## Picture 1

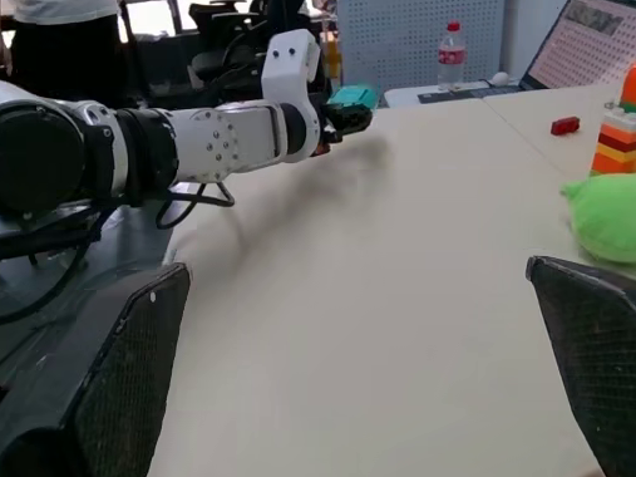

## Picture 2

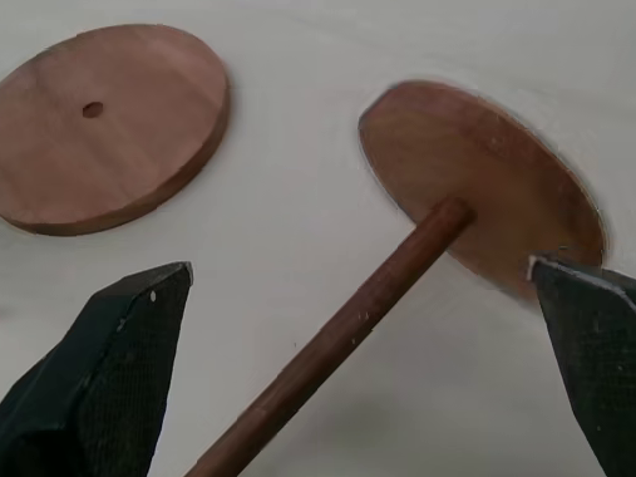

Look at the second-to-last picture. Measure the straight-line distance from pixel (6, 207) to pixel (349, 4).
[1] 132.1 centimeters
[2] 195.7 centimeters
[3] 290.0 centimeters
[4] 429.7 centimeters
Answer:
1
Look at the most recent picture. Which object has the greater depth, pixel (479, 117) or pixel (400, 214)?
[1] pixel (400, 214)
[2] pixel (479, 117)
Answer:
1
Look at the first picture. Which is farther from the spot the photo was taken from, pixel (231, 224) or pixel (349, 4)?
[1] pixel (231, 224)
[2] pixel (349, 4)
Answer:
2
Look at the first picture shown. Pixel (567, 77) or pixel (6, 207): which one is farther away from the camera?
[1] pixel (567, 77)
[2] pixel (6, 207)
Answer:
1
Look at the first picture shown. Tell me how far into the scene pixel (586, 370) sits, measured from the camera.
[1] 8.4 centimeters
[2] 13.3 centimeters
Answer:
1
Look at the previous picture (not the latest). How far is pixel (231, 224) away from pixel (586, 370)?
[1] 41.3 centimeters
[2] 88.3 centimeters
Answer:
1
